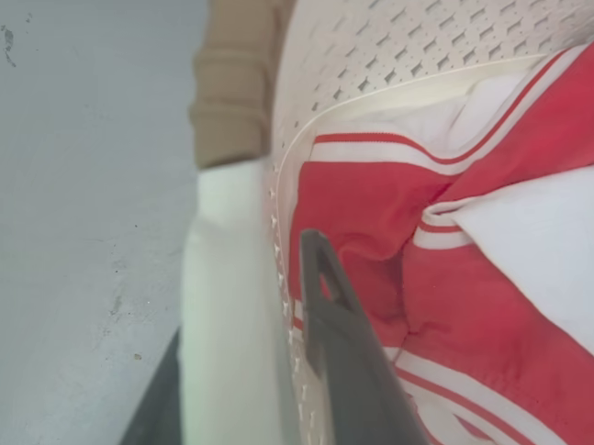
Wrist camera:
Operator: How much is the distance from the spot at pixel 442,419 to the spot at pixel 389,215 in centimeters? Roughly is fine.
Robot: ~10 centimetres
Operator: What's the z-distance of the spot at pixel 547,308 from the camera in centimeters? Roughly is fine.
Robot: ~19 centimetres
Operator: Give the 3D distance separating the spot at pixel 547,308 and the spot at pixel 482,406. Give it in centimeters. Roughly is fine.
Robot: ~5 centimetres
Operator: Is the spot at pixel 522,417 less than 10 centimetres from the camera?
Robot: No
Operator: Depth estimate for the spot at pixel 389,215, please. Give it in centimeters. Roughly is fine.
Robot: ~20 centimetres
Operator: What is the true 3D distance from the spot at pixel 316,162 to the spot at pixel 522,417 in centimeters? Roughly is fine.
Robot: ~14 centimetres
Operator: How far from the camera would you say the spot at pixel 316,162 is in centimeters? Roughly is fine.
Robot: ~20 centimetres
